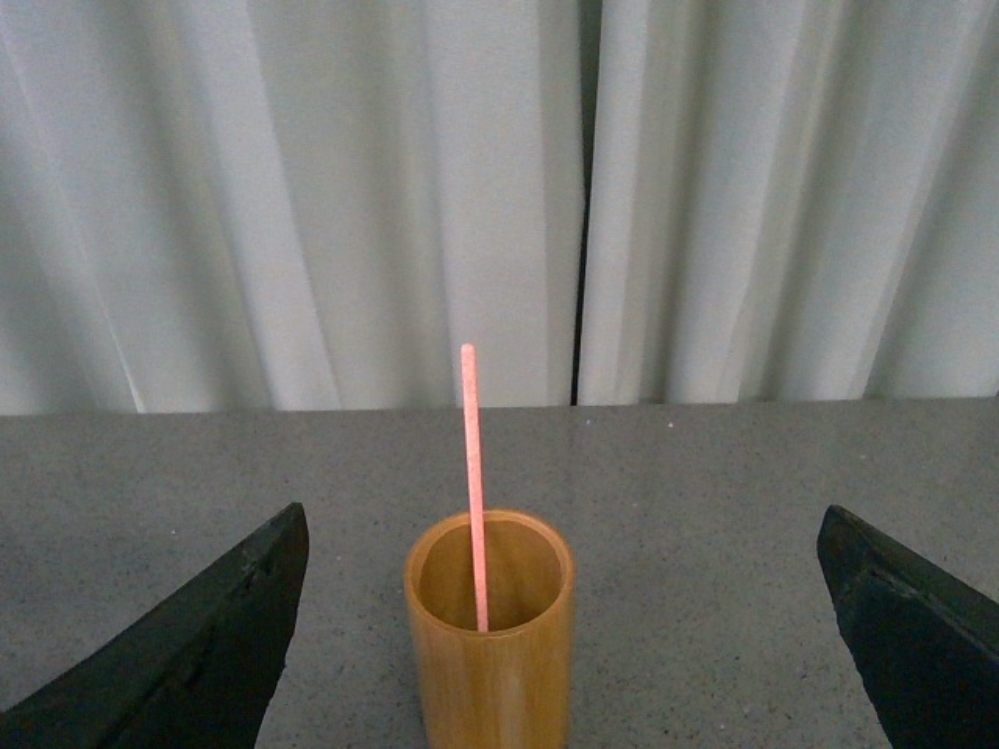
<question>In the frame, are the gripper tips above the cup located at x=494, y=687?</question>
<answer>yes</answer>
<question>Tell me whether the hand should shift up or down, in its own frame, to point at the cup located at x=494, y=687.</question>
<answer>down</answer>
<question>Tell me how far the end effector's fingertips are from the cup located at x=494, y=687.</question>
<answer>8.1 inches</answer>
